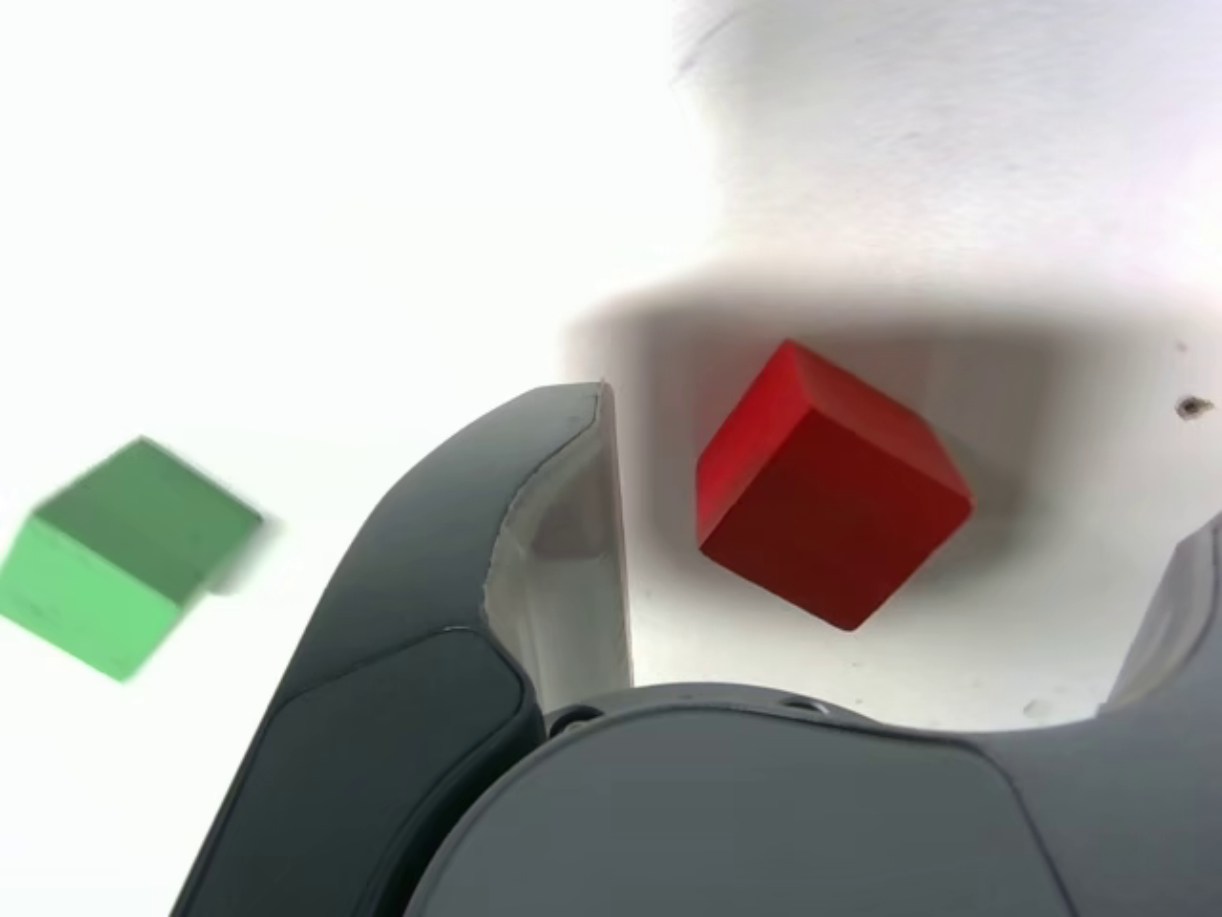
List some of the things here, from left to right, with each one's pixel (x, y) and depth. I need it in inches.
1. green cube: [102, 570]; 7.0 in
2. red cube: [820, 490]; 5.7 in

